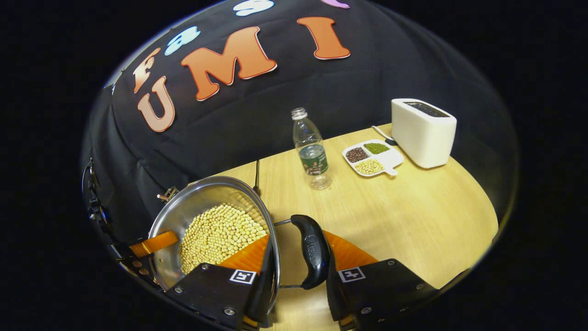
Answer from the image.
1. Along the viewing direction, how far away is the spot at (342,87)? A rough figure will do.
about 50 centimeters
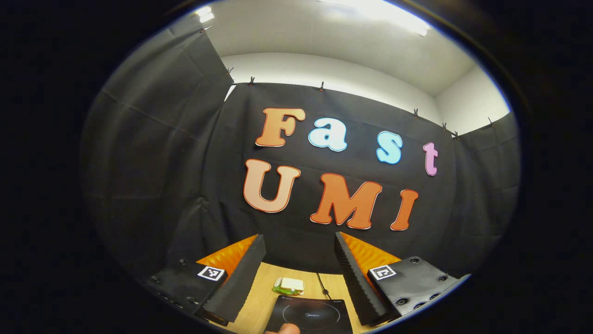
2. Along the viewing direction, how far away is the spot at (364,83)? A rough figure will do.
about 197 centimeters
